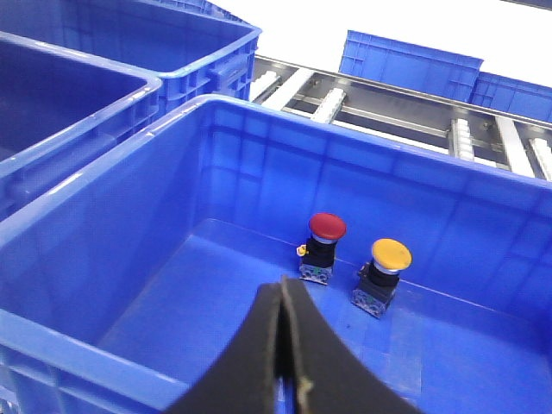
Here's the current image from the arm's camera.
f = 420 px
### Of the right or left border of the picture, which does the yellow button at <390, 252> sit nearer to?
right

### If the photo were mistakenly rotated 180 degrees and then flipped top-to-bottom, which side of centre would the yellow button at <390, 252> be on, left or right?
left

